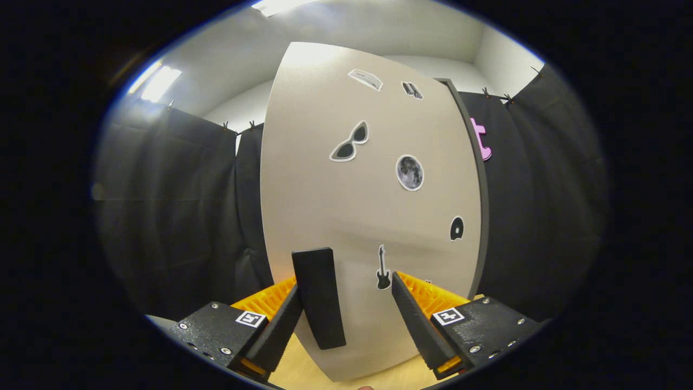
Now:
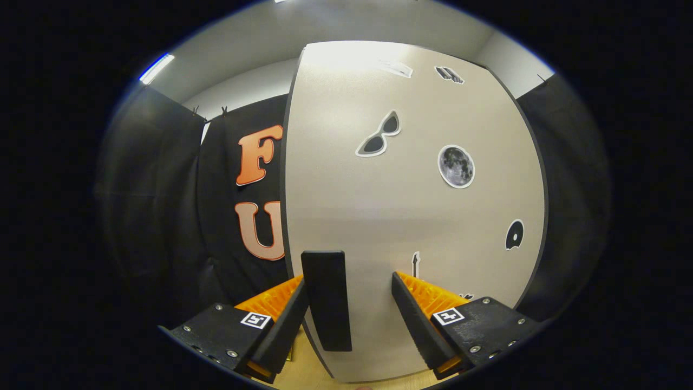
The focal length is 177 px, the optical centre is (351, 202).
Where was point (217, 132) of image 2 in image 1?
[249, 143]
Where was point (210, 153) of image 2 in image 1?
[245, 161]
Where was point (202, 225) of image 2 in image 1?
[241, 221]
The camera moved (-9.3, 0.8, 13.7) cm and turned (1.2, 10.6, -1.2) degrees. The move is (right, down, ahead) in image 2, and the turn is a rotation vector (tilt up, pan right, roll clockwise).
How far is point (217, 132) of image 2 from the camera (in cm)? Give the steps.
Same point in image 1: (249, 143)
Lens distortion: too large to triangulate
Estimated depth ≈ 61.9 cm
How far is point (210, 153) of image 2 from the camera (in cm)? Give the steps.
Same point in image 1: (245, 161)
Lens distortion: too large to triangulate
Estimated depth ≈ 60.4 cm
